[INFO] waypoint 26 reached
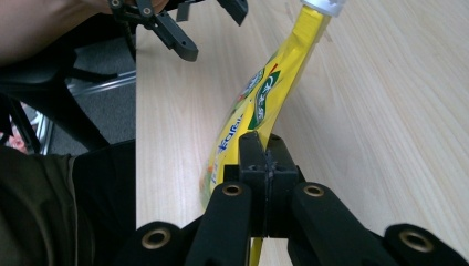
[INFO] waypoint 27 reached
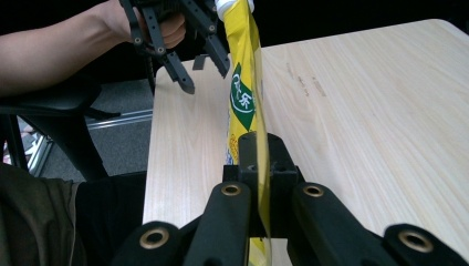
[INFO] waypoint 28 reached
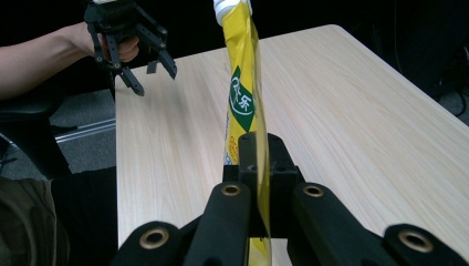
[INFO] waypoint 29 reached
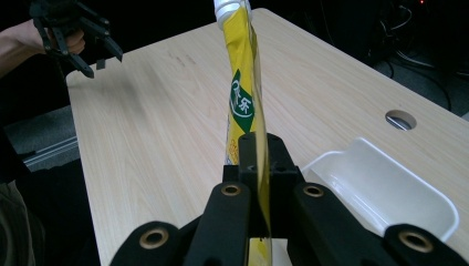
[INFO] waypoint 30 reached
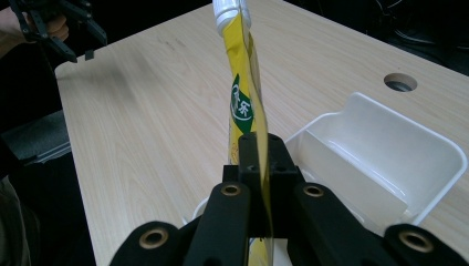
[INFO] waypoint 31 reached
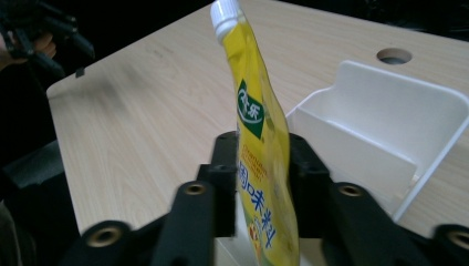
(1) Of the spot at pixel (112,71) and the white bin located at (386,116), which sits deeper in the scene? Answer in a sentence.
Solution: The spot at pixel (112,71) is the farther one.
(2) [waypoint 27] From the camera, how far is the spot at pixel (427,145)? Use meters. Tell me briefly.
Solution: Around 0.317 meters.
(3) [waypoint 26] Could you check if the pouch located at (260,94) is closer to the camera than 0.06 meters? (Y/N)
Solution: N
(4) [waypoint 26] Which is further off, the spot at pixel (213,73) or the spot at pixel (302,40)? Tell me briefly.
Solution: Looks like the spot at pixel (213,73).
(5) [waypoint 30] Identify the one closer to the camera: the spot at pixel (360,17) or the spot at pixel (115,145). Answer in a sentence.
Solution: The spot at pixel (115,145) is closest.
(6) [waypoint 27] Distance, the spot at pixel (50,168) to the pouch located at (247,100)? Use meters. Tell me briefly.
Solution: Around 1.440 meters, point to point.
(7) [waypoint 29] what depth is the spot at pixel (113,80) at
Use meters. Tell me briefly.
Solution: 0.570 meters or so.
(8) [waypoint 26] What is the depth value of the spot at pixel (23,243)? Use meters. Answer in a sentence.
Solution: The camera is 0.303 meters from the spot at pixel (23,243).
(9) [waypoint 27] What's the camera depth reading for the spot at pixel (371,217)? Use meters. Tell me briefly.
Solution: 0.270 meters from the camera.
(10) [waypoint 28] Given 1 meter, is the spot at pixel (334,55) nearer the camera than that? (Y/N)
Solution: Y
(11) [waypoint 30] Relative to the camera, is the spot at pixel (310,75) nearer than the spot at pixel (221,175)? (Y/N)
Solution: N
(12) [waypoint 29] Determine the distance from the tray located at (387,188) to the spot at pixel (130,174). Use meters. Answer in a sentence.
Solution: It comes to 0.371 meters.
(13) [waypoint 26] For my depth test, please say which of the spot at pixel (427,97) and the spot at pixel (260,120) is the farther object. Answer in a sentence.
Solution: The spot at pixel (427,97), it's more distant.
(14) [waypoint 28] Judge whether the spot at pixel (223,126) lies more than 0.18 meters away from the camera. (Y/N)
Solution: Y
